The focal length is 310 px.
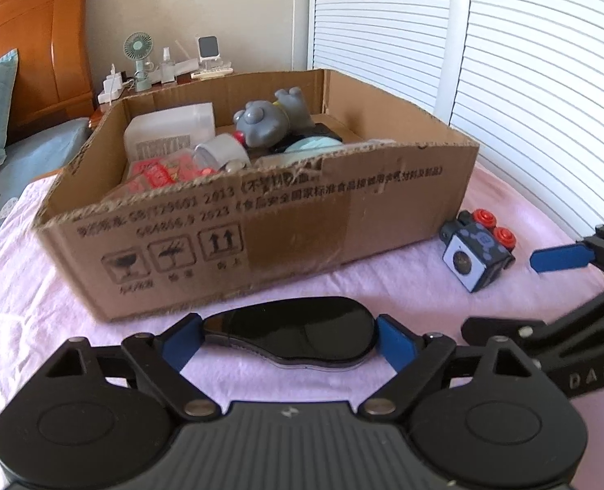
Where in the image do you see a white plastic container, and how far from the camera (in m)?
[170, 129], 0.230 m

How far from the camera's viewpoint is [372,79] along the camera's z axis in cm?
78.6

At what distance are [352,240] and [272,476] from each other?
0.141 m

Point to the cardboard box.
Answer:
(252, 217)

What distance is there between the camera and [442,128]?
18.5cm

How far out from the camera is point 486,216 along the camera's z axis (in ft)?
0.611

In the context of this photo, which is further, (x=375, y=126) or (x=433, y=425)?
(x=375, y=126)

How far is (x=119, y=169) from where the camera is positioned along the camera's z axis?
232 millimetres

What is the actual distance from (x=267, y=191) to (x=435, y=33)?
65.5cm

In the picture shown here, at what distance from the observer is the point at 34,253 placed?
0.183m

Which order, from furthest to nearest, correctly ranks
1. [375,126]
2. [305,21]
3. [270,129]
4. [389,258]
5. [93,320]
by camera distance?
1. [305,21]
2. [375,126]
3. [270,129]
4. [389,258]
5. [93,320]

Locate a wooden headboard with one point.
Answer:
(27,53)

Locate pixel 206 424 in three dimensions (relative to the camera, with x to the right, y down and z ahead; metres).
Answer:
(-0.019, 0.037, 0.052)

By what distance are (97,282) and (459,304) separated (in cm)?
20.2

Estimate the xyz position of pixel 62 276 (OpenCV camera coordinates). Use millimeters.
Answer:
(-116, 15, 114)

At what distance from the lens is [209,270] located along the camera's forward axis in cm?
14.7

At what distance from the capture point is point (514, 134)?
0.406 metres

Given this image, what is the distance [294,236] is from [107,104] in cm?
90.6

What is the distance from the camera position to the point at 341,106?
12.61 inches

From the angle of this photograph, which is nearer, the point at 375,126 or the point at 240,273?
the point at 240,273
